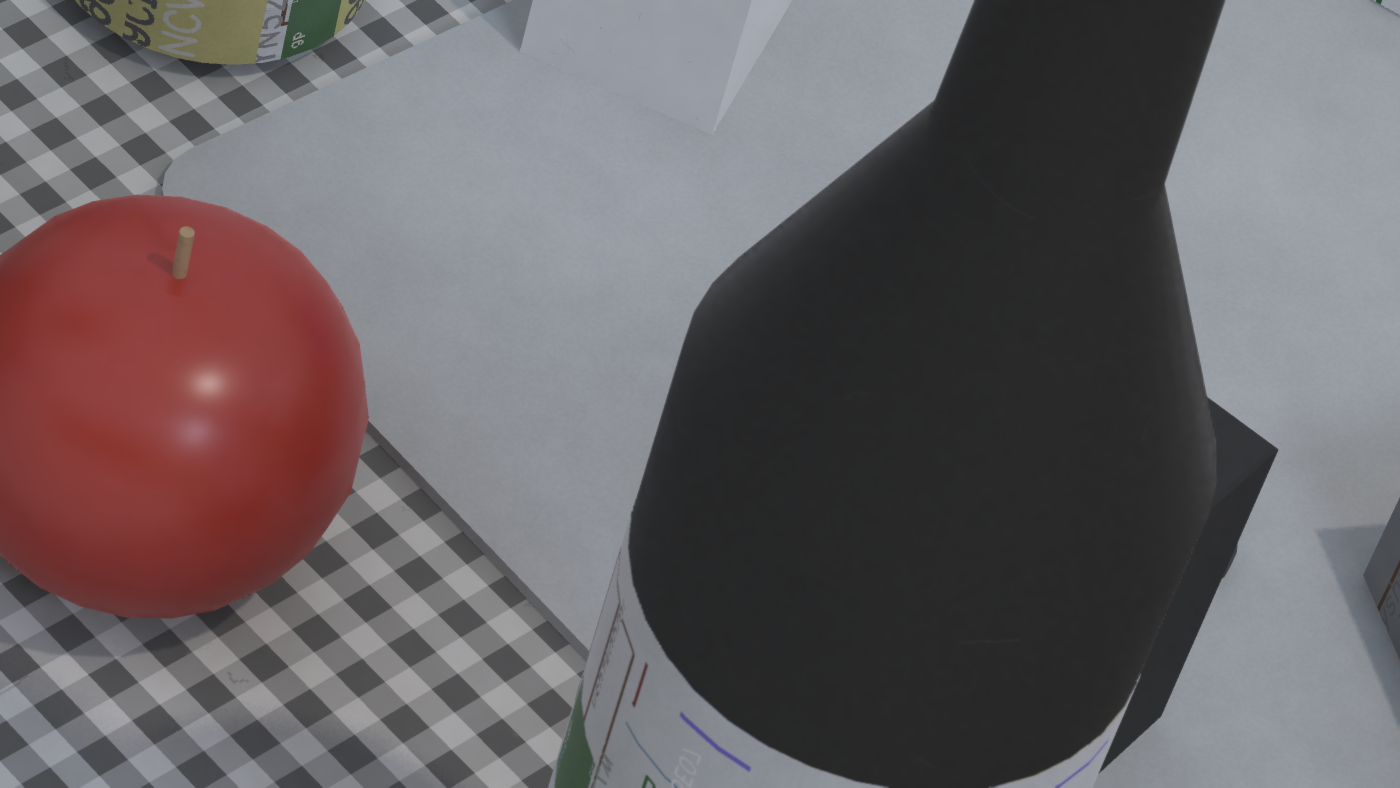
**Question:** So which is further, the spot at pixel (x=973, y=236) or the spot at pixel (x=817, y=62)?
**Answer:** The spot at pixel (x=817, y=62).

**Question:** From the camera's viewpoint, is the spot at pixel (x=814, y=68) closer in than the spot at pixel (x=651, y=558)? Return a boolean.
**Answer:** False

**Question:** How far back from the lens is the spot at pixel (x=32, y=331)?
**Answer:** ~84.9cm.

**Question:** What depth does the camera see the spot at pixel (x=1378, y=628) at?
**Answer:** ~94.4cm.

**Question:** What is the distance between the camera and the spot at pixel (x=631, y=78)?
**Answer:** ~99.2cm.

